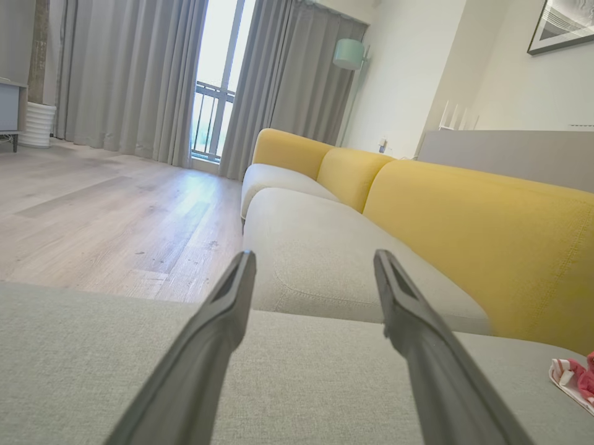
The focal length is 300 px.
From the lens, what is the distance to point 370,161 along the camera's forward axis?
1.768m

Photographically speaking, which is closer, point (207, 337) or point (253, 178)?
point (207, 337)

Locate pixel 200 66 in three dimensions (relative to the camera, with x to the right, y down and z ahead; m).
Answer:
(-1.068, -1.727, 3.436)

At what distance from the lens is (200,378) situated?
0.202 feet

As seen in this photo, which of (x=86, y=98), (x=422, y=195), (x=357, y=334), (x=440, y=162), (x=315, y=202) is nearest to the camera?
(x=357, y=334)

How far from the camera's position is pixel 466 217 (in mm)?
913

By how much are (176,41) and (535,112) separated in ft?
10.633

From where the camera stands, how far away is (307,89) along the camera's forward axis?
346.4 cm

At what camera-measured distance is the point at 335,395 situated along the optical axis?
26.8 centimetres

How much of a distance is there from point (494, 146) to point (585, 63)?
518 mm

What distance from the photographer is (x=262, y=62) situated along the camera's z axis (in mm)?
3343

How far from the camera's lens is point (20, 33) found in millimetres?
2404

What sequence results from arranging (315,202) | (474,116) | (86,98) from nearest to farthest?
(315,202)
(474,116)
(86,98)

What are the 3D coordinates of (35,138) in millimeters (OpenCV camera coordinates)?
(-2139, -687, 2523)

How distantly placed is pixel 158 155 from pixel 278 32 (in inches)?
72.92

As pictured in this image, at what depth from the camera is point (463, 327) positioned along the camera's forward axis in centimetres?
63.9

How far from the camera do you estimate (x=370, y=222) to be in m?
1.274

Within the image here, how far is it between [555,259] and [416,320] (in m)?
0.784

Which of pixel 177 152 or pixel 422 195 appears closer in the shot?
pixel 422 195

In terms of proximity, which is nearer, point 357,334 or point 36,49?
point 357,334

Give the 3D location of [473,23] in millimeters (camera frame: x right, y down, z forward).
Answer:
(1016, -1150, 1696)

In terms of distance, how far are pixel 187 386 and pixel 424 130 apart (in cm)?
203.3

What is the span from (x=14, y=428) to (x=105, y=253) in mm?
1158
